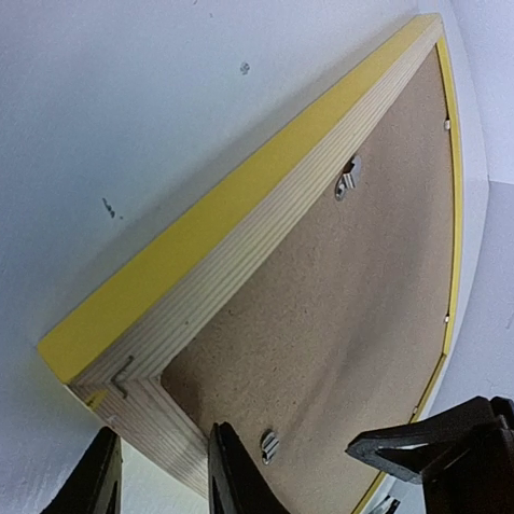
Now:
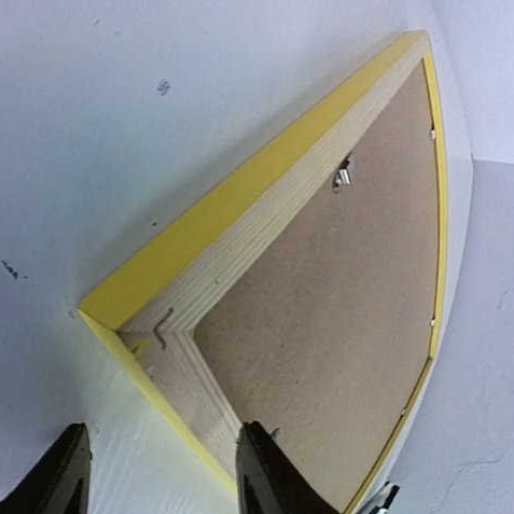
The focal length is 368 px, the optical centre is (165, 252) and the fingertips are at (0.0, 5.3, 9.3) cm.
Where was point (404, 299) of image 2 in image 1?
[416, 302]
